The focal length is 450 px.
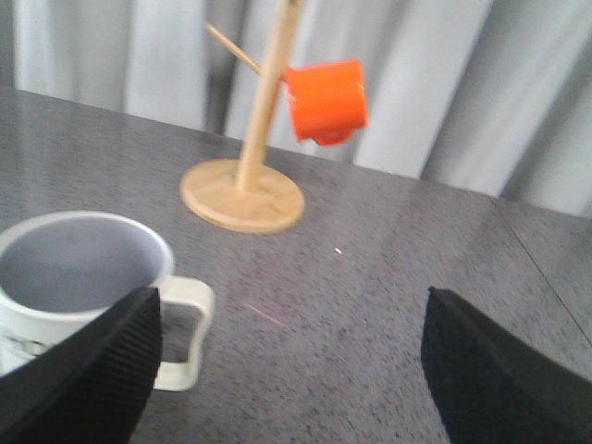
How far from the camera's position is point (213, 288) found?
1.213 feet

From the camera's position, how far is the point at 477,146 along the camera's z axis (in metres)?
0.620

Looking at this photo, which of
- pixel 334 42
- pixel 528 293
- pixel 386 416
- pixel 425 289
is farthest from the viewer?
pixel 334 42

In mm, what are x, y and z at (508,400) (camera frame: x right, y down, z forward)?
(32, 28, 69)

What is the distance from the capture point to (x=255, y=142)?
1.498 feet

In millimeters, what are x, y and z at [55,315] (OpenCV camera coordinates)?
(-100, 44, 194)

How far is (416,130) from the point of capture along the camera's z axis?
60.2 centimetres

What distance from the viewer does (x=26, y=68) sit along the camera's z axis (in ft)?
1.879

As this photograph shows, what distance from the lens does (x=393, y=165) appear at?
0.632 m

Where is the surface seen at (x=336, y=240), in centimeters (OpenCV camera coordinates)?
(4.4, 3.0, 46.8)

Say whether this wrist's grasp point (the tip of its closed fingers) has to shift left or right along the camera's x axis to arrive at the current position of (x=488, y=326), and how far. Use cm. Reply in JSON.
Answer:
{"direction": "right", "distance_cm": 3.5}

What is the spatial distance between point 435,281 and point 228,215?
21.2 cm

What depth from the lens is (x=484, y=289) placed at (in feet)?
1.500

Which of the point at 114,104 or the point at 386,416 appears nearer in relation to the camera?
the point at 386,416

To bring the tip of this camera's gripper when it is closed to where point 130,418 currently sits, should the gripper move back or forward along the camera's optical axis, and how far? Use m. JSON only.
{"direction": "back", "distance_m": 0.027}

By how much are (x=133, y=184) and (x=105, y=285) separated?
0.207m

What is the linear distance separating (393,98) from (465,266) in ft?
0.758

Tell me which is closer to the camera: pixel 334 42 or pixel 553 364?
pixel 553 364

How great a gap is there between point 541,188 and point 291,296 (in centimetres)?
46.6

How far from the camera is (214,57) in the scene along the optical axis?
582 millimetres

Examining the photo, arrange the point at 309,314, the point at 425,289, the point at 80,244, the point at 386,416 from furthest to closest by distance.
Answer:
the point at 425,289 → the point at 309,314 → the point at 386,416 → the point at 80,244

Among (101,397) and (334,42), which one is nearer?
(101,397)

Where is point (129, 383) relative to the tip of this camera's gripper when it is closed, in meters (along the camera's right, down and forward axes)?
(-0.035, 0.001, -0.028)

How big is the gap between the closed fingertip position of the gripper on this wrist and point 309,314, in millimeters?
260

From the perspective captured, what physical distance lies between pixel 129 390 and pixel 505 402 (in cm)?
6.7

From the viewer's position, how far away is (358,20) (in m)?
0.546

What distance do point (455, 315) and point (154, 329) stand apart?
0.216ft
